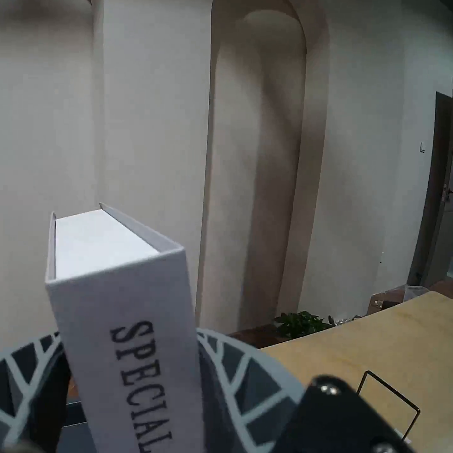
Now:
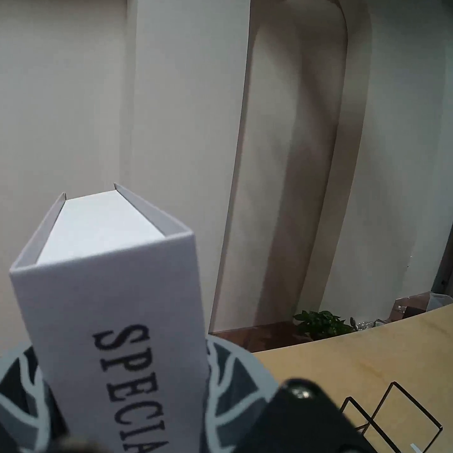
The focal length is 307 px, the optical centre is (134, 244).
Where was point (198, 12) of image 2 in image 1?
[161, 34]
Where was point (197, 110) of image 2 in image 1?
[166, 127]
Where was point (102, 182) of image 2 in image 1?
[80, 201]
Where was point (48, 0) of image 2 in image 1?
[16, 27]
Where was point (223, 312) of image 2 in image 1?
[205, 320]
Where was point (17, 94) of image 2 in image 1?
out of view
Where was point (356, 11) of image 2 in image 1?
[313, 22]
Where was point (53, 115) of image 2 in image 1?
[26, 139]
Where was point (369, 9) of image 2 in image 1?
[326, 19]
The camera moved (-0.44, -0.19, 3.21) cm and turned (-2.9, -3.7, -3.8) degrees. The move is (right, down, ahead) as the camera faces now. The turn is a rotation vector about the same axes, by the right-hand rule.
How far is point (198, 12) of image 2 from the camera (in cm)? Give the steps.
Match in image 1: (161, 34)
Lens distortion: too large to triangulate
Depth ≈ 113.9 cm
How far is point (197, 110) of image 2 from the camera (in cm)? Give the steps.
Match in image 1: (166, 127)
Lens distortion: small
Without the rotation = (166, 127) rotated by (2.9, 3.7, 3.8) degrees = (196, 111)
Shift in x = 196 - 197 = -1 px, too small to triangulate
Depth ≈ 128.4 cm
